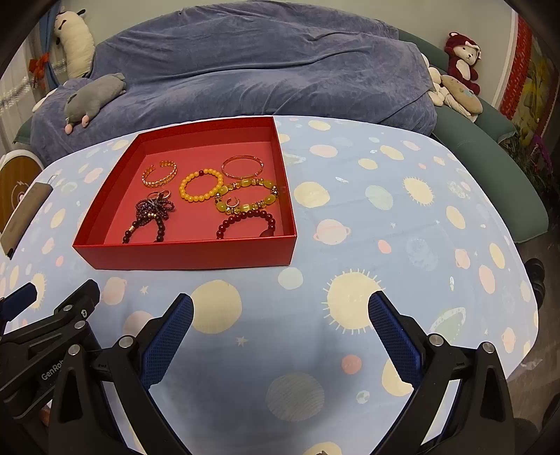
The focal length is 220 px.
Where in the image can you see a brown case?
[25, 210]

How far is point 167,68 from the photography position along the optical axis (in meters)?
0.841

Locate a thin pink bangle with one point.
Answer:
(243,167)

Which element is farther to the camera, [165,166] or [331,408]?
[165,166]

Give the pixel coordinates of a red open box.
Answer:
(189, 256)

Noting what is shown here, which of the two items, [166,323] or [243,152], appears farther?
[243,152]

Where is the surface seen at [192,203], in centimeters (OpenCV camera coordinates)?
(-11.3, -4.1, 26.1)

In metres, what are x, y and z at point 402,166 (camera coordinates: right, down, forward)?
(0.228, -0.131, 0.349)

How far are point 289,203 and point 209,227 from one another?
0.101 meters

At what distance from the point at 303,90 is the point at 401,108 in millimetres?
492

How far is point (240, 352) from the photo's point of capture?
0.549 ft

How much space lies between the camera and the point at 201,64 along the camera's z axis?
86.3 centimetres

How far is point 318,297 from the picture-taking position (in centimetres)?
20.2

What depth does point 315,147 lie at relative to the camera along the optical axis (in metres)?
0.353

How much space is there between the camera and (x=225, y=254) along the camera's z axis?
0.621 ft

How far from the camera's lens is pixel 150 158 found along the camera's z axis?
1.053 ft

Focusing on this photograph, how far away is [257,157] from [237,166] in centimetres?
3.6

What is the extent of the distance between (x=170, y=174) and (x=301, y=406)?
0.328m

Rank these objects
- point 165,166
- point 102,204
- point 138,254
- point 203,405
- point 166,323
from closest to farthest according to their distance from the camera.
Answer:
point 166,323, point 203,405, point 138,254, point 102,204, point 165,166

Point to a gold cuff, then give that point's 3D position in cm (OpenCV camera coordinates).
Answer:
(159, 174), at (-19.2, -9.7, 29.5)

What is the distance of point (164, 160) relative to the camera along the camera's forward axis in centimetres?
31.8

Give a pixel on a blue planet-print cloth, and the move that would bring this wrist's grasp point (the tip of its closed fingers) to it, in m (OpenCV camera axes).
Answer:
(403,228), offset (0.162, -0.047, 0.130)
